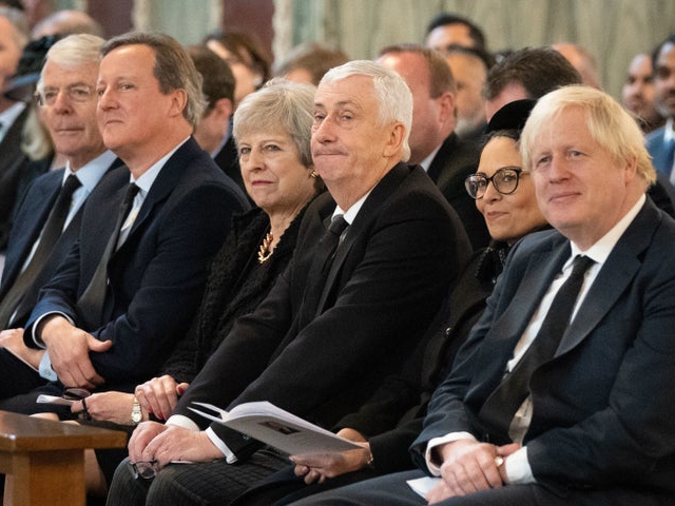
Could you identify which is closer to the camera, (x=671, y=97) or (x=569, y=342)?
(x=569, y=342)

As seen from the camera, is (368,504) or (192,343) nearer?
(368,504)

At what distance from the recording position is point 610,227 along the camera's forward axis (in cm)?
519

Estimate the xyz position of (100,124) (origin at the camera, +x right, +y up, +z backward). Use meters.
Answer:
(-0.81, 0.44, -8.07)

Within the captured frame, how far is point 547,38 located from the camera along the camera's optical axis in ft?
43.6

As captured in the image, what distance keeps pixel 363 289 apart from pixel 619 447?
5.07ft

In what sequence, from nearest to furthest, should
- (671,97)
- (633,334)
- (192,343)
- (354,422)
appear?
(633,334) → (354,422) → (192,343) → (671,97)

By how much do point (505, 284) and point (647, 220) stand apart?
613 mm

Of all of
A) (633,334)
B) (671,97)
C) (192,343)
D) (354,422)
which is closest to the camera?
(633,334)

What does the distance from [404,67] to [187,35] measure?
7002 millimetres

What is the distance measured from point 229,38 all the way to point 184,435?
18.9ft

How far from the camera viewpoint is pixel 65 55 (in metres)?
9.03

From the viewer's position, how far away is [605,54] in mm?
13165

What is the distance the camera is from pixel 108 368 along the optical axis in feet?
24.6

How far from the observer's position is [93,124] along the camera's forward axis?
902cm

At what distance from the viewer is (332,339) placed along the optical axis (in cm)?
616

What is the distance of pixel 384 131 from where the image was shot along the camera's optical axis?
6633mm

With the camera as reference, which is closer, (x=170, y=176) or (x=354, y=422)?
(x=354, y=422)

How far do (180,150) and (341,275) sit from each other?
64.9 inches

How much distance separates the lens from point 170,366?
24.3ft

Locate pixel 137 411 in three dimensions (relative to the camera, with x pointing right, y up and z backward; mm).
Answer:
(-602, -478, -7113)

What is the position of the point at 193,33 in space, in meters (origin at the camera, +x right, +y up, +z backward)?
(-0.95, 1.45, -15.61)

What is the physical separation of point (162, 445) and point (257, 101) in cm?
139
